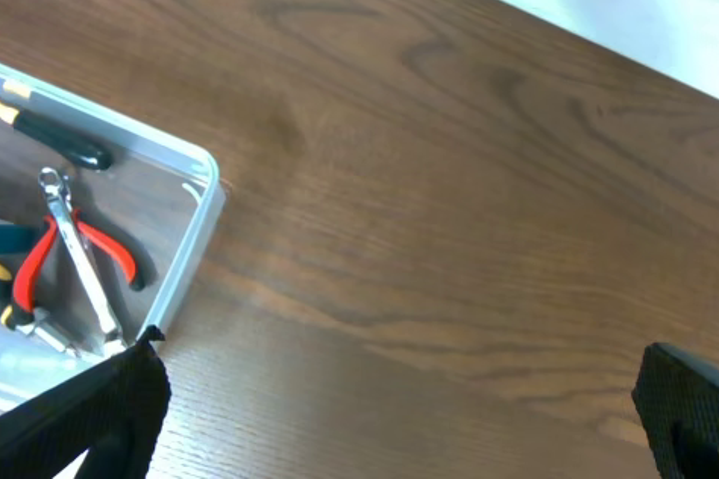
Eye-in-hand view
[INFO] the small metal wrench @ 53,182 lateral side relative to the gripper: Left.
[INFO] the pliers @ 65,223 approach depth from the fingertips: 265 millimeters.
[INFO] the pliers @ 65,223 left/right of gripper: Left.
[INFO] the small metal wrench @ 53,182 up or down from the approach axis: Down.
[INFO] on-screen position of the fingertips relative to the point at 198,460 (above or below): Above.
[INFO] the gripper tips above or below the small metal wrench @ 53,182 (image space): Below.
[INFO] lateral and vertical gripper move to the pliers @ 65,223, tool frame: Left by 260 millimeters, then down by 100 millimeters.
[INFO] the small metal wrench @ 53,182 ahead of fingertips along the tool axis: 293 millimeters.
